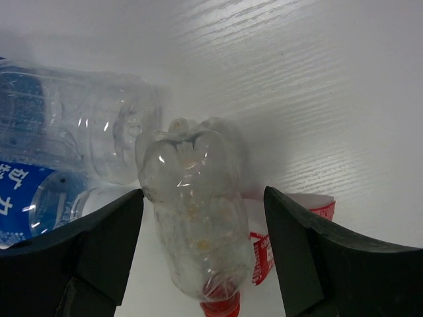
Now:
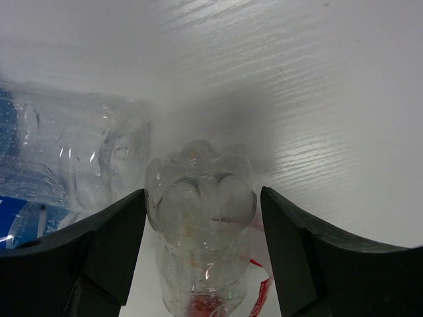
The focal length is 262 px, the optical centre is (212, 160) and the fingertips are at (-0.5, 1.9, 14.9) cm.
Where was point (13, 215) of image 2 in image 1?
[36, 186]
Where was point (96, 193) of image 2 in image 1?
[111, 163]
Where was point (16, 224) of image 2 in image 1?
[38, 194]
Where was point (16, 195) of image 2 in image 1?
[41, 163]
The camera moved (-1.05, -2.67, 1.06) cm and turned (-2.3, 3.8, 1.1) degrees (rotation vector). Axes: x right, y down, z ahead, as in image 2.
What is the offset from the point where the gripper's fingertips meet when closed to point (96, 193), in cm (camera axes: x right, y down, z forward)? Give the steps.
Match in image 1: (111, 163)
Lens distortion: small
With the camera's turn undone = (111, 163) rotated by (2.3, -3.8, -1.1) degrees = (90, 155)
Disparity in y = 155 - 193 = -38 px
Pixels from centre = 155 - 160 = -5 px
Depth = (focal length * move down - pixels from centre * move ahead) / disparity = (262 * (-2.67) - (-5) * 1.06) / (-38) = (-699.54 - (-5.3)) / (-38) = -694.24 / (-38) = 18.3 cm
Right of the camera = (x - centre x) * depth / focal length = (96 - 212) * 18.3 / 262 = -8.1 cm
Down from the camera = (y - centre y) * depth / focal length = (193 - 160) * 18.3 / 262 = 2.3 cm
From the fingertips = (right, down, depth) - fingertips = (-8.1, 2.3, 18.3) - (-0.5, 1.9, 14.9) = (-7.6, 0.4, 3.4) cm
Would closing now pinch that exact spot? no
